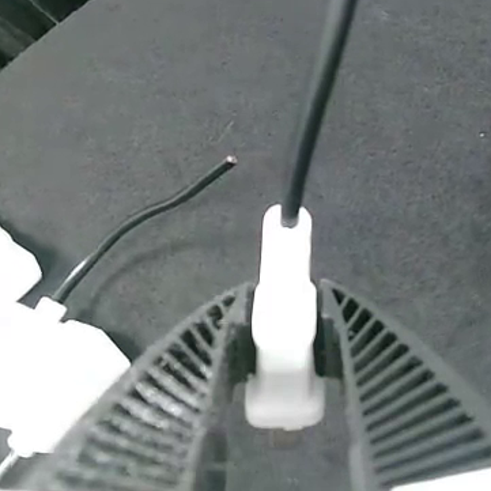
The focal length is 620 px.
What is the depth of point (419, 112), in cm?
25.3
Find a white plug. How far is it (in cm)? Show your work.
Location: (284, 389)
Endpoints: (284, 227), (284, 429)
Apparent span = 429 - 227 = 202 px
Physical span ≈ 4.2 cm
Depth = focal length × physical span / apparent span = 620 × 4.2 / 202 = 12.9 cm
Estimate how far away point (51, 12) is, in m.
0.931
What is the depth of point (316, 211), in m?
0.254
